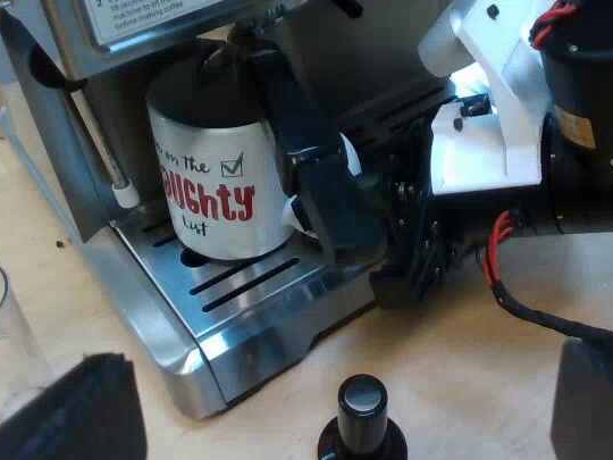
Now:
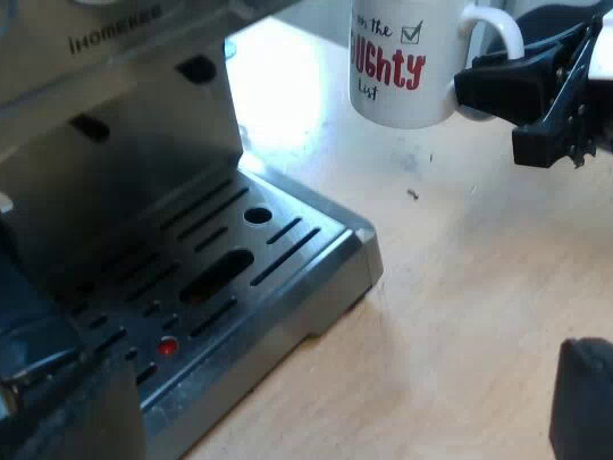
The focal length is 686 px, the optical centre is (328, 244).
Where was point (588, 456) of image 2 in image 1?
on the gripper
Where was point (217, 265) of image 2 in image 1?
hidden
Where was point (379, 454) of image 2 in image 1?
[542, 341]
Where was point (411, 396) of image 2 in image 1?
[580, 301]
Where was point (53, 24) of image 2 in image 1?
out of view
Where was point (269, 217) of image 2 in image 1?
hidden
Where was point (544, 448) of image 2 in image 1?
out of view
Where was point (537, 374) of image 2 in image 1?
out of view
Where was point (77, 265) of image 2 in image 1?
hidden
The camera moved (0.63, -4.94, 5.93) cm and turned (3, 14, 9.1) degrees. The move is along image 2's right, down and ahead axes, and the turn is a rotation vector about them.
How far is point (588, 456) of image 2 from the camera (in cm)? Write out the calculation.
In image 1: it moves with the camera, so can't triangulate
Depth ~ 10.7 cm
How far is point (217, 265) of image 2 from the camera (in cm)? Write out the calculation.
In image 1: hidden, so can't triangulate
Depth ~ 41.9 cm
